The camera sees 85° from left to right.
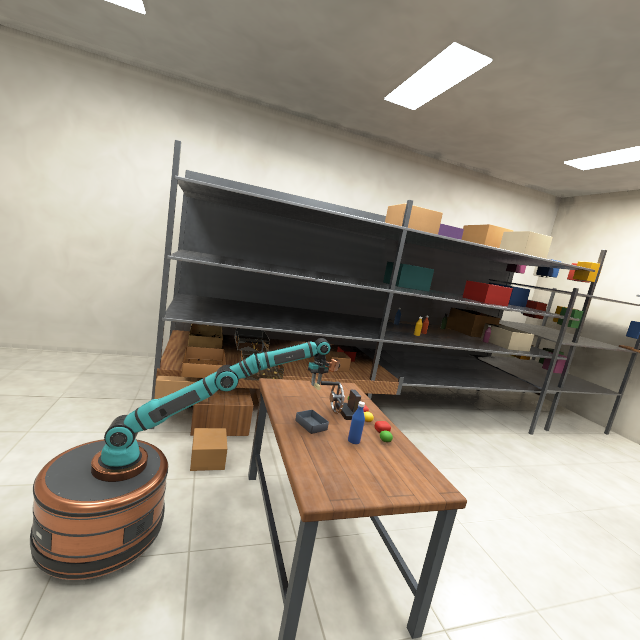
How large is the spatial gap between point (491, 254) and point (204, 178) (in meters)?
3.45

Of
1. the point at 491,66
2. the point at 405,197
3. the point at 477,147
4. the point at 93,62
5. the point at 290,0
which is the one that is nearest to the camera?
the point at 290,0

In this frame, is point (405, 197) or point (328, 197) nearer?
point (328, 197)

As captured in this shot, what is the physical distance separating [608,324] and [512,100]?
12.368 feet

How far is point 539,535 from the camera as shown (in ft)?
8.28

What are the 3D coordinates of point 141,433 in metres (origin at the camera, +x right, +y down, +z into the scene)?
(-1.499, 0.953, 2.895)

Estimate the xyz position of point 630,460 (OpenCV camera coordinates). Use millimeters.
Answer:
(3653, 1653, 4055)

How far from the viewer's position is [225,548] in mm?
1962

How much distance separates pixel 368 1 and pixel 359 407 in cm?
262.8

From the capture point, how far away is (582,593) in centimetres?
208.8

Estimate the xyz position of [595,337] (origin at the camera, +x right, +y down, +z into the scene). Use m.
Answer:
(4.192, 0.266, 5.245)

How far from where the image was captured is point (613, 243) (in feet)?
16.90

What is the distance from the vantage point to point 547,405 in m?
5.54

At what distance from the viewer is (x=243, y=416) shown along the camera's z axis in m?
3.04

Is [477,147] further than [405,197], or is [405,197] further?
[405,197]

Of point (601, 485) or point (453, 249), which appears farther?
point (453, 249)

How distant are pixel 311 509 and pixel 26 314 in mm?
4515

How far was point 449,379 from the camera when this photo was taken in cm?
407.2

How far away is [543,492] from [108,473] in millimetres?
3430

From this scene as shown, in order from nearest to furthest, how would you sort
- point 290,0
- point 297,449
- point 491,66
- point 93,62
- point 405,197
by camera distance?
point 297,449, point 290,0, point 491,66, point 93,62, point 405,197

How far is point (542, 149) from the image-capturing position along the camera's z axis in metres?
4.15

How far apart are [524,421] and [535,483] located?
1.68m

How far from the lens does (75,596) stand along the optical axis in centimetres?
158.1
